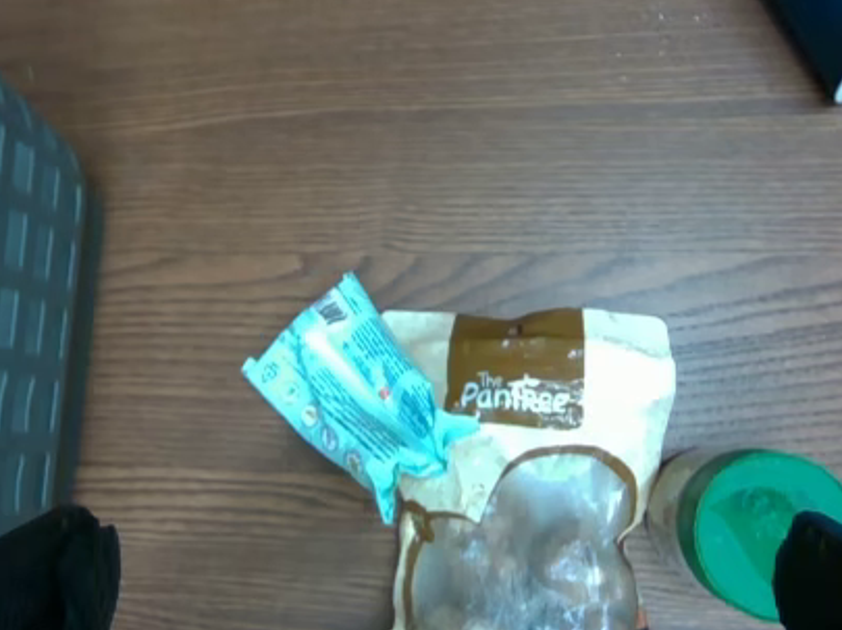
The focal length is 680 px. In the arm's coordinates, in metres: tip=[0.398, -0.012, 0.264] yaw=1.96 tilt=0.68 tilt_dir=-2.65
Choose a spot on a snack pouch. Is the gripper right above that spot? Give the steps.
Snack pouch: at (516, 591)
Spot straight below the gripper: (463, 485)
Error right in the picture ≈ 0.025 m
Error up in the picture ≈ -0.047 m
Picture right, in the arm's axes = (cos(yaw), sin(yaw)) = (cos(1.96), sin(1.96)) = (-0.379, 0.925)
Picture up, in the arm's axes = (-sin(yaw), cos(yaw)) = (-0.925, -0.379)
Move = error right · picture right + error up · picture up = 0.025 · (-0.379, 0.925) + (-0.047) · (-0.925, -0.379) = (0.034, 0.041) m
Goal = tip + move = (0.398, -0.012) + (0.034, 0.041) = (0.432, 0.029) m
Length of the move = √(0.034² + 0.041²) = 0.053 m
Lined up (within 0.02 m)? 0.053 ≥ 0.02, so no
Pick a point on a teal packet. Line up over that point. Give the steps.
Teal packet: at (335, 377)
Spot straight below the gripper: (463, 485)
Error right in the picture ≈ -0.062 m
Error up in the picture ≈ 0.051 m
Picture right, in the arm's axes = (cos(yaw), sin(yaw)) = (cos(1.96), sin(1.96)) = (-0.379, 0.925)
Picture up, in the arm's axes = (-sin(yaw), cos(yaw)) = (-0.925, -0.379)
Move = error right · picture right + error up · picture up = -0.062 · (-0.379, 0.925) + 0.051 · (-0.925, -0.379) = (-0.024, -0.077) m
Goal = tip + move = (0.398, -0.012) + (-0.024, -0.077) = (0.374, -0.089) m
Length of the move = √((-0.024)² + (-0.077)²) = 0.081 m
Lined up to begin with (within 0.02 m)? 0.081 ≥ 0.02, so no
